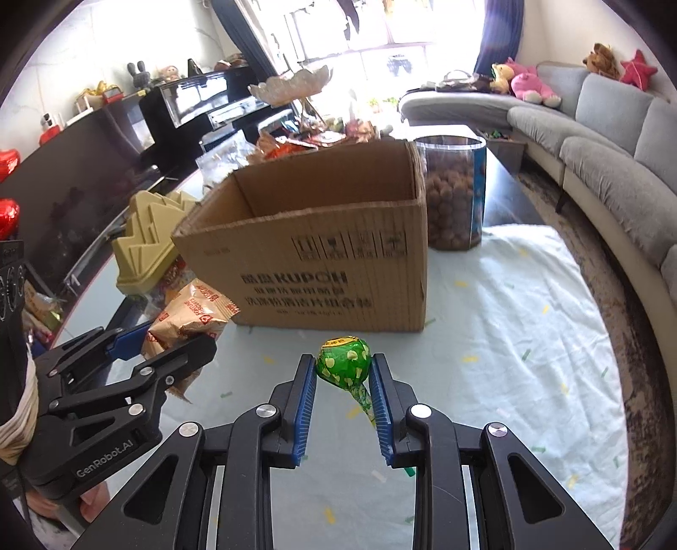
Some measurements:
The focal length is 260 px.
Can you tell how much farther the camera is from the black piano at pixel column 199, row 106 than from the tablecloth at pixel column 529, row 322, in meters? 1.211 m
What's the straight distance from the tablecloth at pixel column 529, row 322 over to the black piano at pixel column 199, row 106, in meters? 2.331 m
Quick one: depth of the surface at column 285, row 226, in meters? 0.176 m
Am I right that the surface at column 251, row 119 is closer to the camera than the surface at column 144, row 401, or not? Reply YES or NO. NO
